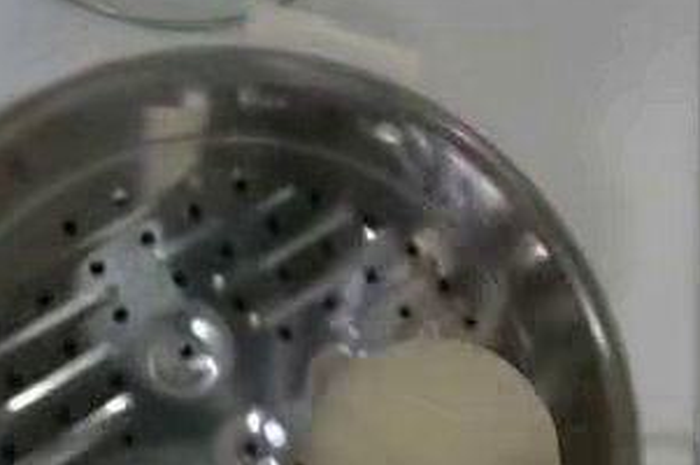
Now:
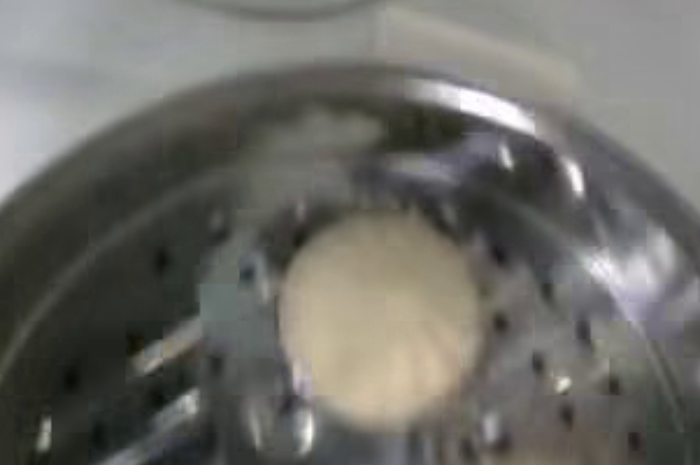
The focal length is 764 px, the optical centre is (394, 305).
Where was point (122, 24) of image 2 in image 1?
[22, 42]
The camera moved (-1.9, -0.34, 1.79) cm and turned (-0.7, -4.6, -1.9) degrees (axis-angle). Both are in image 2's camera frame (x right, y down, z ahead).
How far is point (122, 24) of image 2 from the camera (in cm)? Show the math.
Same point in image 1: (22, 42)
Lens distortion: small
With the camera's turn undone = (22, 42) rotated by (0.7, 4.6, 1.9) degrees = (102, 30)
Shift in x = 102 − 122 = -20 px
Pixels from centre = 102 − 394 = -292 px
Depth = (focal length × move right − pixels from centre × move ahead) / shift = (764 × (-1.9) − (-292) × 1.79) / (-20) = (-1451.6 − (-522.68)) / (-20) = -928.92 / (-20) = 46.4 cm
